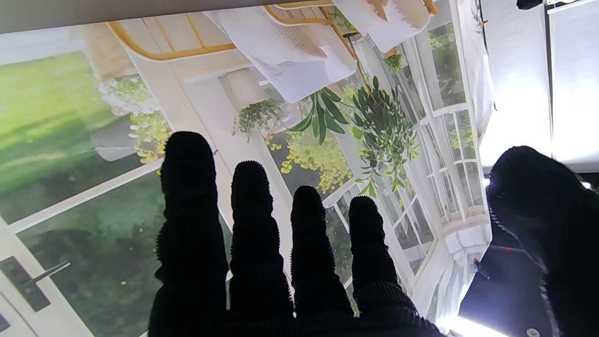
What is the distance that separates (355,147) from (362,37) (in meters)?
0.337

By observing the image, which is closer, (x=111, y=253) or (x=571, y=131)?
(x=111, y=253)

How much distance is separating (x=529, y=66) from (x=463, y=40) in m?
1.731

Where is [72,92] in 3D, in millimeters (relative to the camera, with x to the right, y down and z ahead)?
(-314, -99, 341)

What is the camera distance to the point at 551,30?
181.7 cm

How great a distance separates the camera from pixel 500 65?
2.088 metres

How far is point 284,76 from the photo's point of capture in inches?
21.69

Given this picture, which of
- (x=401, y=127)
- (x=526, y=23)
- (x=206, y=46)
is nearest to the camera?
(x=206, y=46)

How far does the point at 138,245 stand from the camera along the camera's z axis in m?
0.368

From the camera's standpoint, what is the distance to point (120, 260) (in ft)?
1.165

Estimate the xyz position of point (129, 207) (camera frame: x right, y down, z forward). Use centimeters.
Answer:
(-25.4, 5.9, 36.7)

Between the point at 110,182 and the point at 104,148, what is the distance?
4.9cm

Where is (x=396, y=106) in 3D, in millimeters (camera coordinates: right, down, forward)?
(279, -182, 787)

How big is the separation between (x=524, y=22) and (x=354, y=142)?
2168mm

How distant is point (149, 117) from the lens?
393 millimetres

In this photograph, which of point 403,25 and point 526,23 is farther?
point 526,23

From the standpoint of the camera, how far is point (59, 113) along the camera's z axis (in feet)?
1.084

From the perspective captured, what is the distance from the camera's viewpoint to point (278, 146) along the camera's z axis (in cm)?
51.8

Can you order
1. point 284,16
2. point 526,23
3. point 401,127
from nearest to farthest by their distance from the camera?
point 284,16 → point 401,127 → point 526,23

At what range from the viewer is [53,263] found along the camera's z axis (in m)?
0.319

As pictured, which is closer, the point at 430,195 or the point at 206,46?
the point at 206,46

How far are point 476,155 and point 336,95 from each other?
724 millimetres

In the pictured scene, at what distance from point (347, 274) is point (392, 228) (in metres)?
0.193
